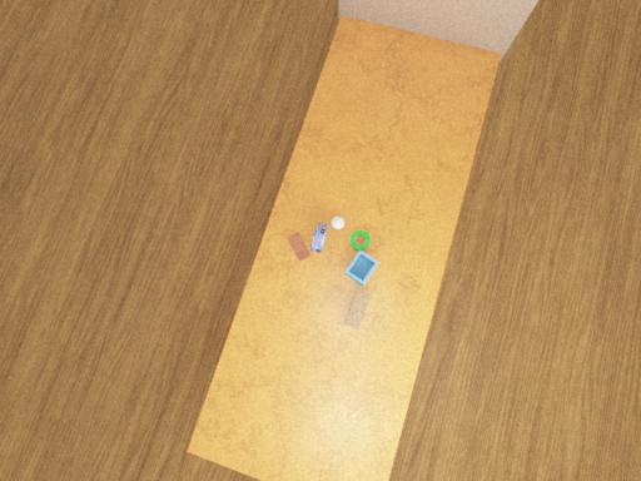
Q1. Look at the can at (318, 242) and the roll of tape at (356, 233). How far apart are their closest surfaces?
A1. About 6.5 cm

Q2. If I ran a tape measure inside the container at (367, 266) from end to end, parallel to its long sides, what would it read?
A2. About 6.1 cm

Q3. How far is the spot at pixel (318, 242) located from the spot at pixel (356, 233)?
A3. About 12.9 cm

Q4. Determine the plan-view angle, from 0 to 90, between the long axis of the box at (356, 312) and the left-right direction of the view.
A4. About 68°

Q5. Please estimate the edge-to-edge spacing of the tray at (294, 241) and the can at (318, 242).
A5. About 1.4 cm

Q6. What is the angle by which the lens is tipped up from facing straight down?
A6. About 11°

